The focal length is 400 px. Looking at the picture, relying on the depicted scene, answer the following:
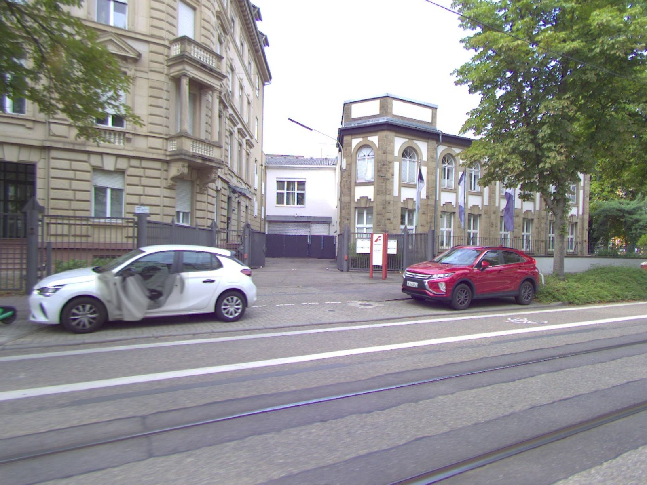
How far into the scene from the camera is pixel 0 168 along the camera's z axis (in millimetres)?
15916

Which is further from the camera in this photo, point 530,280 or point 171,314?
point 530,280

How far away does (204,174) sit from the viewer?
59.8 feet

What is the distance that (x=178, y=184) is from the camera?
58.6 feet

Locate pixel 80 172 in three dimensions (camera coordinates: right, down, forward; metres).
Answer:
(-9.36, -2.58, 15.38)

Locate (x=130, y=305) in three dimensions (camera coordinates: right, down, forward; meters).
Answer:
(-3.41, 1.08, 7.05)

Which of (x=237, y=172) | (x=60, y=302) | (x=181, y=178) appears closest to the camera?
(x=60, y=302)

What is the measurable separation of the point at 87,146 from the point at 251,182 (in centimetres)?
1797

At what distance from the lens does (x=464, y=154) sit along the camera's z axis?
1401cm

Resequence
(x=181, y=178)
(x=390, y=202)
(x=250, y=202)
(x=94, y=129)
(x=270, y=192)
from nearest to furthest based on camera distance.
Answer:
(x=94, y=129)
(x=181, y=178)
(x=390, y=202)
(x=250, y=202)
(x=270, y=192)

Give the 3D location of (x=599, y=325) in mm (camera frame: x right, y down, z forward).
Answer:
(5389, 1562, 7775)

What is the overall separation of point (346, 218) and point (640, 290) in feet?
45.9

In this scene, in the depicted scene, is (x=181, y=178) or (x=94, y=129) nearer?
(x=94, y=129)

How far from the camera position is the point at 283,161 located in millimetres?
39435

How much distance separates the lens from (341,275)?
15529 millimetres

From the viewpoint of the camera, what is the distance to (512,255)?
11751 mm

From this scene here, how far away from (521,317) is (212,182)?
15933mm

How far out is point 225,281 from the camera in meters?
7.86

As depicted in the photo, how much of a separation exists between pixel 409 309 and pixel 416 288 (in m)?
1.21

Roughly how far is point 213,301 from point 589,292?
478 inches

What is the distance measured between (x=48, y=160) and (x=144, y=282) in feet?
36.4

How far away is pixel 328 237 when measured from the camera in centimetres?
3624

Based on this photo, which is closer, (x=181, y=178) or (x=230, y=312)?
(x=230, y=312)
